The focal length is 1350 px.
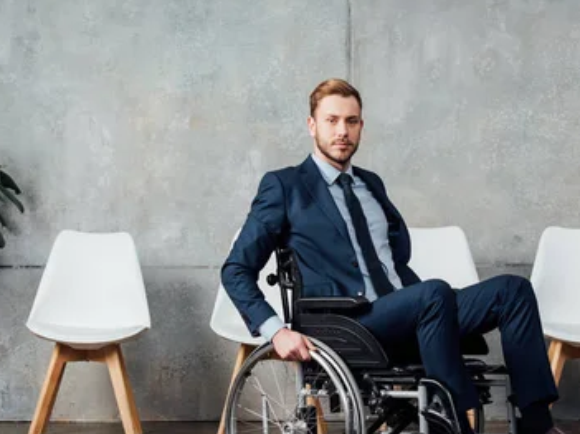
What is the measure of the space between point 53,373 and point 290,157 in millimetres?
1397

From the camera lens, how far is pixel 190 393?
19.3ft

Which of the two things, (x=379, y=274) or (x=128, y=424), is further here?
(x=128, y=424)

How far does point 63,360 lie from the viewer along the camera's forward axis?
5270mm

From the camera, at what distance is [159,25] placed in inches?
232

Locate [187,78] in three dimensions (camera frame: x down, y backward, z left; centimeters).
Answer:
(-60, -590, 44)

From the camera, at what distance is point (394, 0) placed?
5839mm

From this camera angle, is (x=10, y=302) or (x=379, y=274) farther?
(x=10, y=302)

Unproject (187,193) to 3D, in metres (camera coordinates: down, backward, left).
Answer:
(-0.10, -5.91, 0.44)

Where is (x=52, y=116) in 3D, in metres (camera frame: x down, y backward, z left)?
(-0.44, -5.93, 1.03)

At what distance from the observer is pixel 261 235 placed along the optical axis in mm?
3870

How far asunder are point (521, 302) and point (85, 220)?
275cm

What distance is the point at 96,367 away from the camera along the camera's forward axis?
5929 millimetres

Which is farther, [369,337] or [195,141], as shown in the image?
[195,141]

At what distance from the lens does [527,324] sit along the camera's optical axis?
11.9 feet

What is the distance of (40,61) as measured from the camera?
5.93 m

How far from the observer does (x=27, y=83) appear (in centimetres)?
593

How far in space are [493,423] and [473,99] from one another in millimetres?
1405

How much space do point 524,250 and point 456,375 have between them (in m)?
2.41

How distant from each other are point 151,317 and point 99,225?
461 mm

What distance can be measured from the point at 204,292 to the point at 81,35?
1234mm
